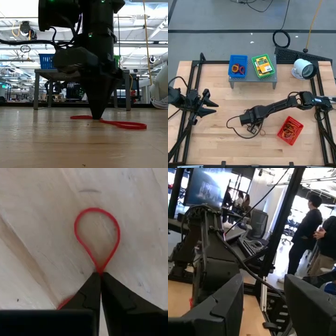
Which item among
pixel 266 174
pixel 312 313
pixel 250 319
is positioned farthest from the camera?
pixel 266 174

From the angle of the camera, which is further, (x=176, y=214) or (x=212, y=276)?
(x=176, y=214)

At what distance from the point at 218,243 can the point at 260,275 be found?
495 millimetres

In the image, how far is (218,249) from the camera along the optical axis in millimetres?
330

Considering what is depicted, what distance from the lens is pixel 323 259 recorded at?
2.697m

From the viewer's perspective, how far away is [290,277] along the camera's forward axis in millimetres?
99

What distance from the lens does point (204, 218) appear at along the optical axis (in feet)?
1.335

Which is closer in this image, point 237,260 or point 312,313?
point 312,313

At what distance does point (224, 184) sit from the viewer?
146.0cm

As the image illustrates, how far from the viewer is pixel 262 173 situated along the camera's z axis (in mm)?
4805

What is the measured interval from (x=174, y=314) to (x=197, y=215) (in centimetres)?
32.7

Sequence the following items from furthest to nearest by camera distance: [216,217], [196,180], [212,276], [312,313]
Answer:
[196,180], [216,217], [212,276], [312,313]

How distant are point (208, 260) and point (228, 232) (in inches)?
39.37

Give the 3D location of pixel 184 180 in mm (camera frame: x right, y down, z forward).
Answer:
(-425, -451, 1081)

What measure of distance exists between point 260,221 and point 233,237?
10.893 ft

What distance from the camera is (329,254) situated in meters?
2.651

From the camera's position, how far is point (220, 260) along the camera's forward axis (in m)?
0.304

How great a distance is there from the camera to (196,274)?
0.969ft

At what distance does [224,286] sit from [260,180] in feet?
16.935

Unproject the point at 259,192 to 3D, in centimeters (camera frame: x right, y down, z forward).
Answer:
(21.6, -168.9, 492.6)

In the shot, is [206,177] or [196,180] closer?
[196,180]

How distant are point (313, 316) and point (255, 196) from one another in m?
5.135

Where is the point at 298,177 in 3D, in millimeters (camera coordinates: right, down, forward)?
(185, -298, 692)
